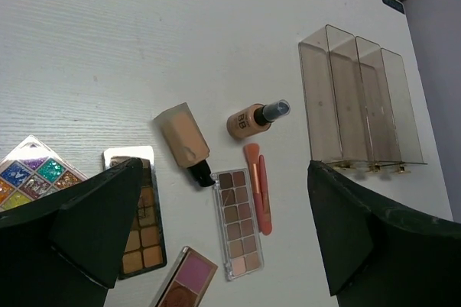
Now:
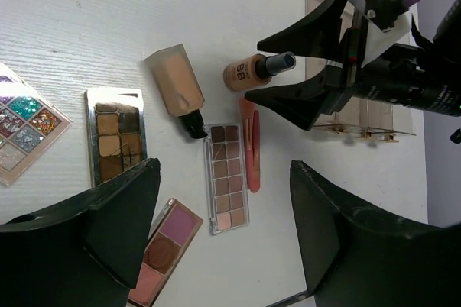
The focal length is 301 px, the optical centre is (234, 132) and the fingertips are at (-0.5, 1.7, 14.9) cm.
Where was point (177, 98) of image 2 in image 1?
[184, 151]
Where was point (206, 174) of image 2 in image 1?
[217, 220]
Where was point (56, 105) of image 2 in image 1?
[77, 167]
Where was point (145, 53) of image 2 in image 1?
[154, 113]
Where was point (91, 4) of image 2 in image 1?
[106, 77]
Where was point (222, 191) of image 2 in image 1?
[234, 235]
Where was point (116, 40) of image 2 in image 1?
[128, 104]
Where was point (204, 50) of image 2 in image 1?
[207, 105]
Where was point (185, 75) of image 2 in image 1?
[190, 129]
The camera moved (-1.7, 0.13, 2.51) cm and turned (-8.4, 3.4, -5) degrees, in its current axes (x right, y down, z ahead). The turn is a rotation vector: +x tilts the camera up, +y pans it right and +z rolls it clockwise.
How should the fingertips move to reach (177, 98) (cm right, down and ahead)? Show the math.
Same point in image 1: (184, 151)
Lens distortion: small
Without the rotation = (184, 151) rotated by (8.4, -3.4, 5) degrees = (166, 101)
Shift in x = 166 - 177 = -11 px
Pixels from centre = 166 - 234 = -68 px
Depth = (focal length * move right - pixels from centre * move ahead) / shift = (301 * (-1.7) - (-68) * 2.51) / (-11) = (-511.7 - (-170.68)) / (-11) = -341.02 / (-11) = 31.0 cm
Right of the camera = (x - centre x) * depth / focal length = (177 - 234) * 31.0 / 301 = -5.9 cm
Down from the camera = (y - centre y) * depth / focal length = (98 - 132) * 31.0 / 301 = -3.5 cm
Offset = (right, down, depth) - fingertips = (-5.9, -3.5, 31.0) - (-0.5, 1.7, 14.9) = (-5.4, -5.2, 16.1) cm
If I closed now, would that point be between the fingertips? no
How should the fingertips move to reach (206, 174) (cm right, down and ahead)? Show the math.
Same point in image 1: (217, 220)
Lens distortion: small
Without the rotation = (217, 220) rotated by (8.4, -3.4, 5) degrees = (194, 172)
Shift in x = 194 - 206 = -12 px
Pixels from centre = 194 - 234 = -40 px
Depth = (focal length * move right - pixels from centre * move ahead) / shift = (301 * (-1.7) - (-40) * 2.51) / (-12) = (-511.7 - (-100.4)) / (-12) = -411.3 / (-12) = 34.3 cm
Right of the camera = (x - centre x) * depth / focal length = (206 - 234) * 34.3 / 301 = -3.2 cm
Down from the camera = (y - centre y) * depth / focal length = (174 - 132) * 34.3 / 301 = 4.8 cm
Offset = (right, down, depth) - fingertips = (-3.2, 4.8, 34.3) - (-0.5, 1.7, 14.9) = (-2.7, 3.1, 19.4) cm
If I closed now, would that point be between the fingertips? no
